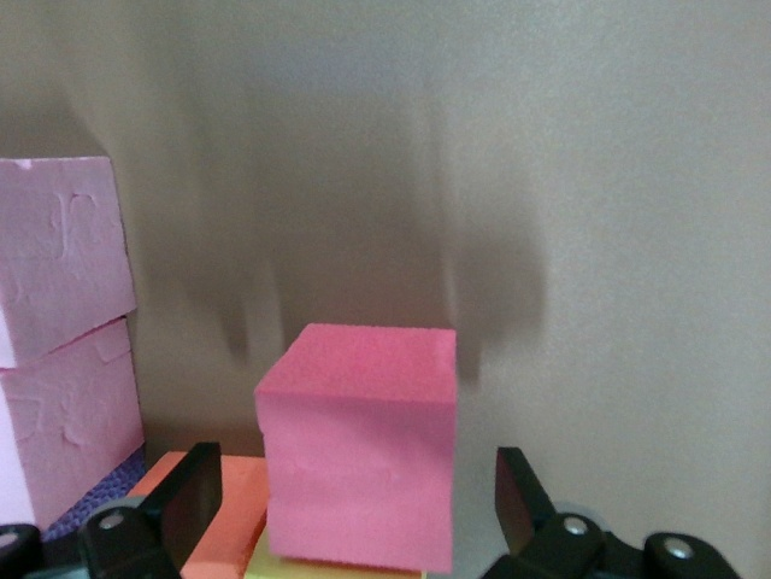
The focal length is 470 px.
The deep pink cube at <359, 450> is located 3.4 cm from the end effector's fingertips.
